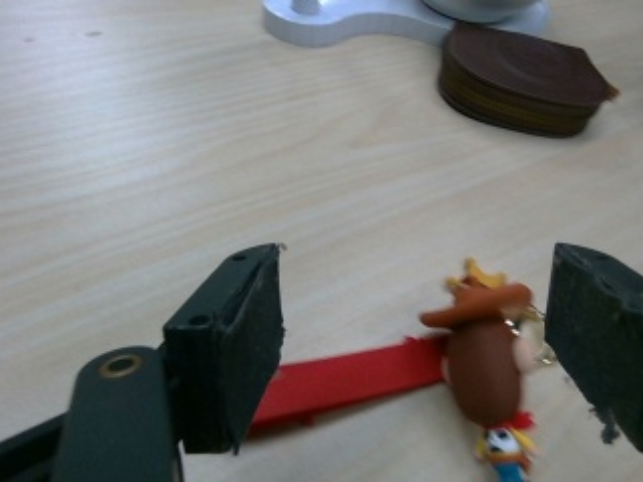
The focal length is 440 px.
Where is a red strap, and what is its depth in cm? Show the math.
Location: (356, 378)
Endpoints: (341, 356), (351, 403)
Size in the image = √((351 - 341)² + (403 - 356)²) = 48 px
Actual size ≈ 1.6 cm
Depth = focal length × actual size / size in the image = 440 × 1.6 / 48 = 14.7 cm
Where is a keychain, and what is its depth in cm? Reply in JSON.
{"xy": [487, 366], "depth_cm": 13.6}
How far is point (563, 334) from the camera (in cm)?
9.2
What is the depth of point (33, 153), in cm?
19.6
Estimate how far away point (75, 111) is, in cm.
21.7
